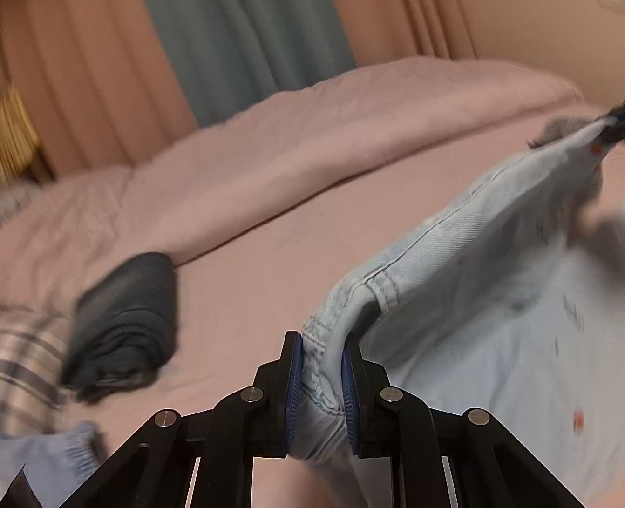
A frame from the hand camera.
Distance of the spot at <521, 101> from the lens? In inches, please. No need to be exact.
The camera is 17 in from the spot at <521, 101>.
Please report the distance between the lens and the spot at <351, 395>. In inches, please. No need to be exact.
Looks like 3 in.
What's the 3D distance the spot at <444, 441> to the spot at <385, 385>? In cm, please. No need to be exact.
The distance is about 3 cm.
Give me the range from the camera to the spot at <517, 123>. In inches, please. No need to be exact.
Close to 18 in.
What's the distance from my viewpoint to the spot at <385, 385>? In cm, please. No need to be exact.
Close to 8 cm.
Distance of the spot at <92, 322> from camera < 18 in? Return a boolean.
True
